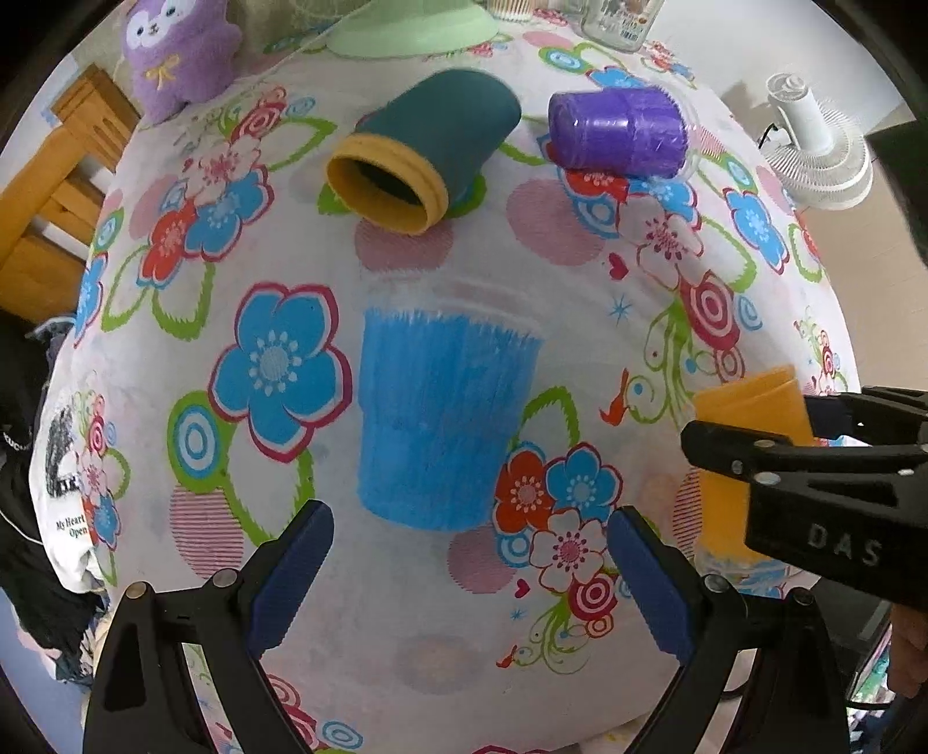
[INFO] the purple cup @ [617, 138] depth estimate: 14.9 cm.
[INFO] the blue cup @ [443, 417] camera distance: 10.9 cm.
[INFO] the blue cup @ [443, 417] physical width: 5.7 cm.
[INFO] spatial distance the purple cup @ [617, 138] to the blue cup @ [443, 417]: 18.6 cm.
